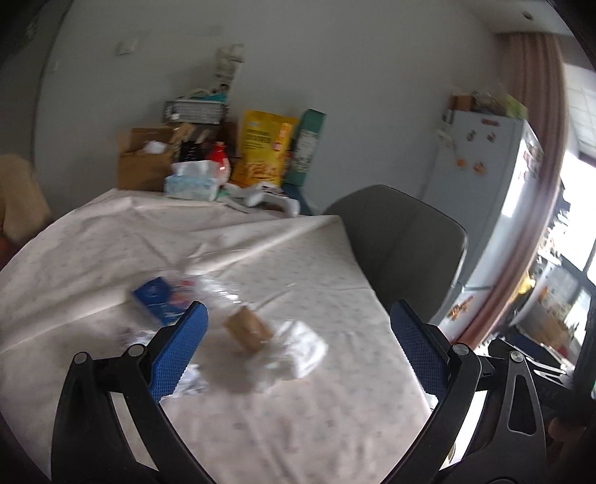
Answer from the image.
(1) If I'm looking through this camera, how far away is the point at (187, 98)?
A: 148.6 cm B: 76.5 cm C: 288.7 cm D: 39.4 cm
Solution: B: 76.5 cm
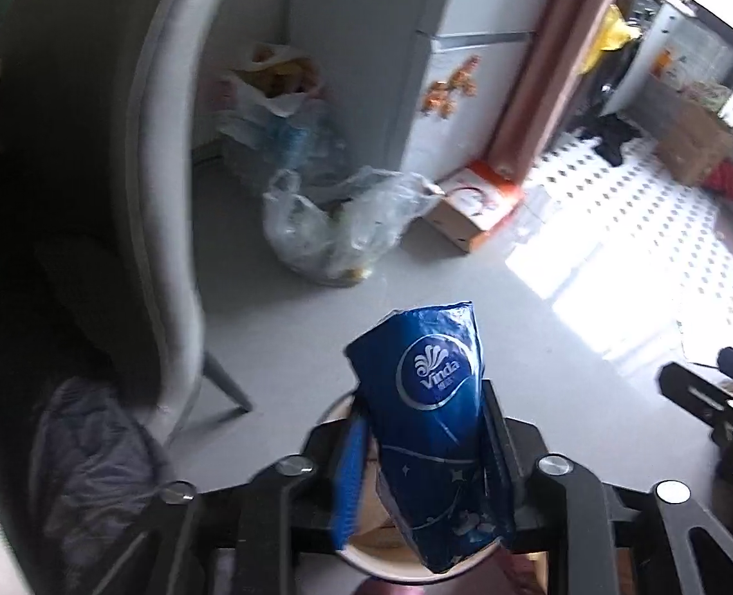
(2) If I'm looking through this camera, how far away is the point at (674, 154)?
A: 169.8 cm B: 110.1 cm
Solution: A: 169.8 cm
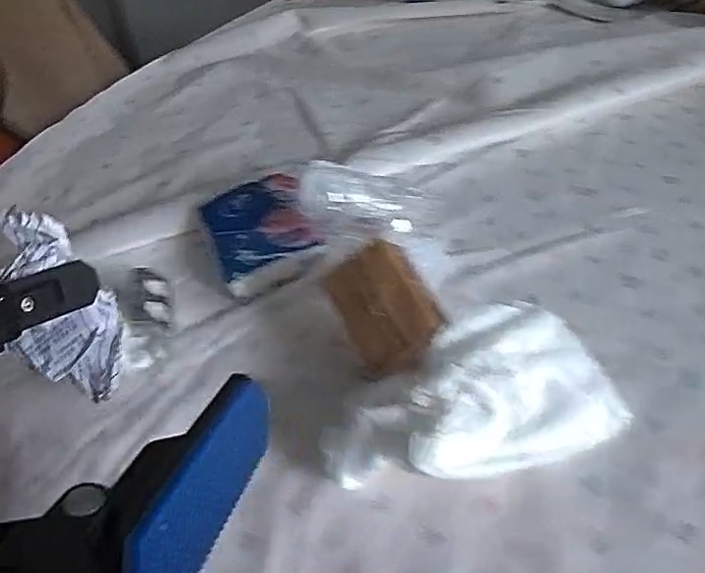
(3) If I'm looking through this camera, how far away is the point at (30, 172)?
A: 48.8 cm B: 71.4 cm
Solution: A: 48.8 cm
